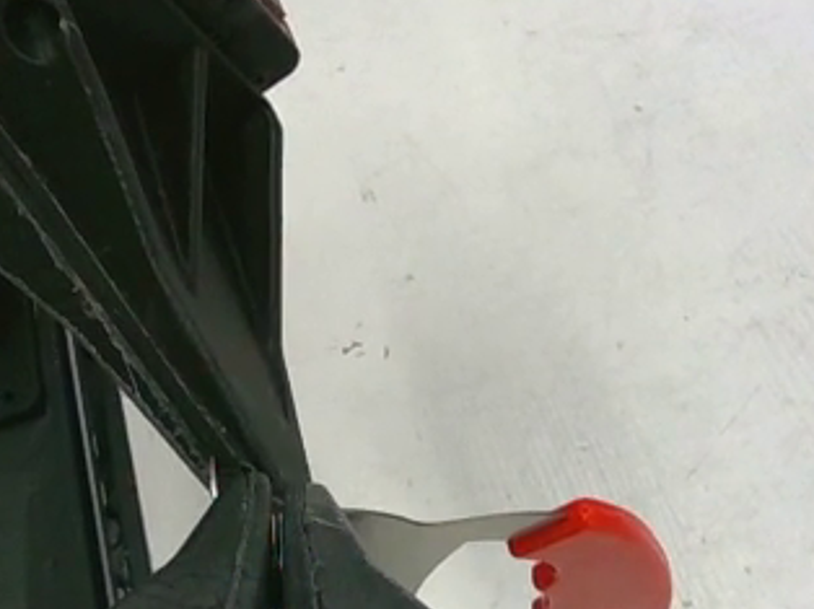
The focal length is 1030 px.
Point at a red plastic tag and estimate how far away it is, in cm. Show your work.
Pixel: (600, 561)
Endpoints: (541, 594), (667, 565)
Apparent size = sqrt((667 - 541)^2 + (594 - 565)^2) = 129 px
Actual size ≈ 2.4 cm
Distance from the camera = focal length * actual size / apparent size = 1030 * 2.4 / 129 = 19.2 cm
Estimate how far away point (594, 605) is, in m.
0.194
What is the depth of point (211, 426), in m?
0.159
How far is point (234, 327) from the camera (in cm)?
17.0
